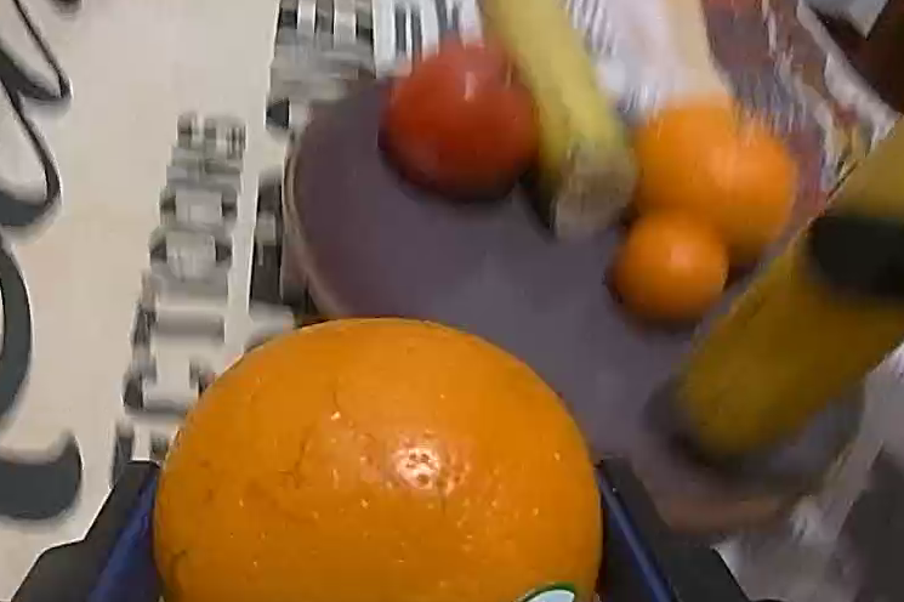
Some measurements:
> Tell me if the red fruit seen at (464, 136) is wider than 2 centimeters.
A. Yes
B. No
A.
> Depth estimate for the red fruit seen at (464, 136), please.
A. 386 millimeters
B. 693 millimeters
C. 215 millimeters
C.
